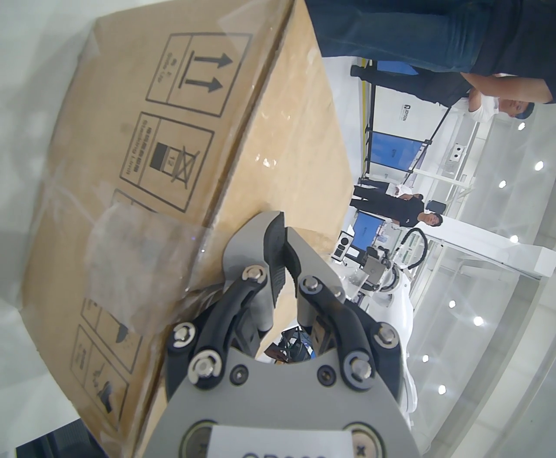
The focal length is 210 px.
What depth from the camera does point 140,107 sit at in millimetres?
94

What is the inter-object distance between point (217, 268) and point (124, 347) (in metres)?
0.055

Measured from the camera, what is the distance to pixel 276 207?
4.94 inches

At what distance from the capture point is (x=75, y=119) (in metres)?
0.120

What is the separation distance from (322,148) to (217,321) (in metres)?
0.134

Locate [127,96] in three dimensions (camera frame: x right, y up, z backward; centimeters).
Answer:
(-7.8, 6.7, -9.9)

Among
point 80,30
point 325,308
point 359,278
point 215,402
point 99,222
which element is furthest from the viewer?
point 359,278

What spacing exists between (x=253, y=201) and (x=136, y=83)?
83 millimetres

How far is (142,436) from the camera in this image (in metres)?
0.088

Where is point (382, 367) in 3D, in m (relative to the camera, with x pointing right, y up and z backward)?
(0.030, -0.042, -0.061)

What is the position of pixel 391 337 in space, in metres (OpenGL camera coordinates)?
(0.037, -0.036, -0.069)

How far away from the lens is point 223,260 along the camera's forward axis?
0.093 meters

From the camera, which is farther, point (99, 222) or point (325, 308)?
point (99, 222)

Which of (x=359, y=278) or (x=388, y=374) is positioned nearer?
(x=388, y=374)

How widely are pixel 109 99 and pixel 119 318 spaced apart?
0.372 ft

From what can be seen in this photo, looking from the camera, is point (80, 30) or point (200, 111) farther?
point (80, 30)

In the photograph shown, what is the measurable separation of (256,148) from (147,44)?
0.083m

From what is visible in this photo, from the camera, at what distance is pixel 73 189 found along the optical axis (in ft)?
0.374

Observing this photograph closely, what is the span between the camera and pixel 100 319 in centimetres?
9.7

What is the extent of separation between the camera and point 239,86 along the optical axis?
0.242ft

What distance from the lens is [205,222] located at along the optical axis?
0.078 meters

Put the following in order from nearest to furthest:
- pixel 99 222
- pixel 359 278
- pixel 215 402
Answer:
pixel 215 402, pixel 99 222, pixel 359 278
